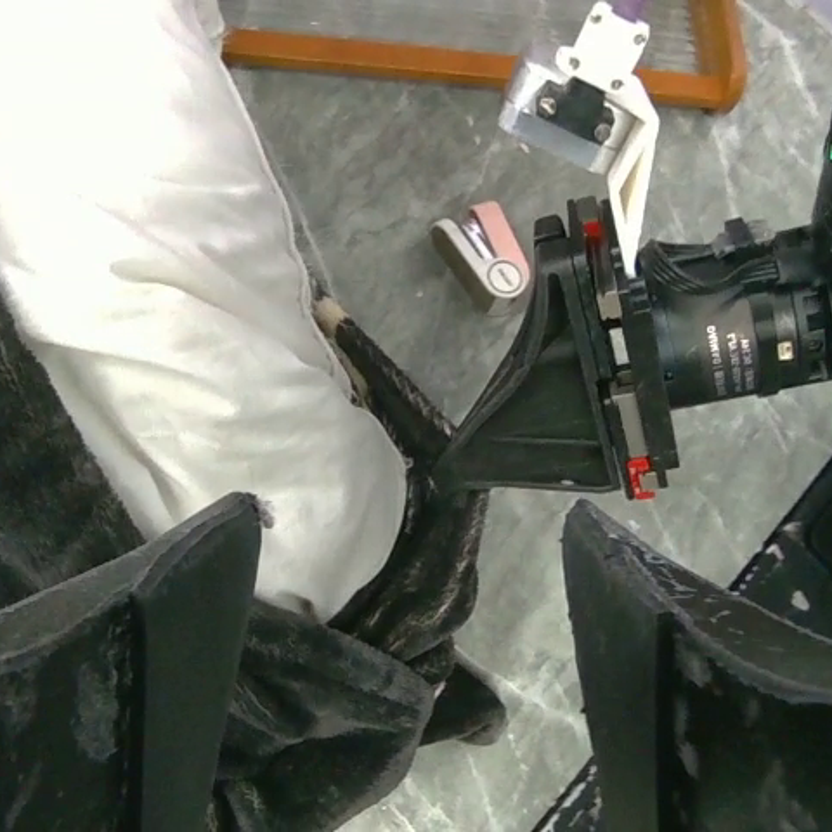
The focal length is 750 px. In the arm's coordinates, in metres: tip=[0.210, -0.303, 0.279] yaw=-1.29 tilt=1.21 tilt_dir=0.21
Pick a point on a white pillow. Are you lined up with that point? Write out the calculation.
White pillow: at (132, 229)
Where the gripper would land if lowered vertically: (358, 579)
Gap right in the picture ≈ -0.073 m
Gap up in the picture ≈ 0.085 m
Picture right, in the arm's axes = (cos(yaw), sin(yaw)) = (cos(-1.29), sin(-1.29)) = (0.277, -0.961)
Picture up, in the arm's axes = (-sin(yaw), cos(yaw)) = (0.961, 0.277)
Move = gap right * picture right + gap up * picture up = -0.073 * (0.277, -0.961) + 0.085 * (0.961, 0.277) = (0.061, 0.094) m
Target = tip + move = (0.210, -0.303) + (0.061, 0.094) = (0.271, -0.209) m
Length of the move = sqrt(0.061^2 + 0.094^2) = 0.112 m
Lined up (within 0.02 m)? 0.112 >= 0.02, so no
